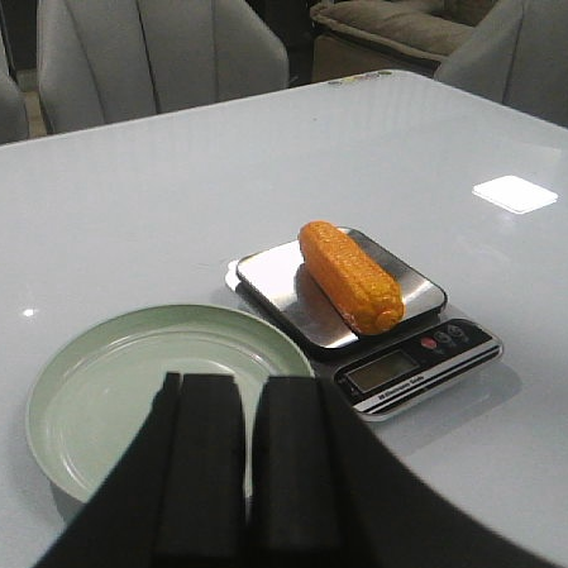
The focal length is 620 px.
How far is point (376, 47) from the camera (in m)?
1.755
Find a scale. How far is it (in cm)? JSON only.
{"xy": [385, 372], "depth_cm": 45.3}
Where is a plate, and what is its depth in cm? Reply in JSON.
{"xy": [92, 392], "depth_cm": 44.9}
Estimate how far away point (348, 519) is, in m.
0.076
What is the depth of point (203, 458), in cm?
8.8
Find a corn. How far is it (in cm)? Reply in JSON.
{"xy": [357, 285], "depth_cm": 45.5}
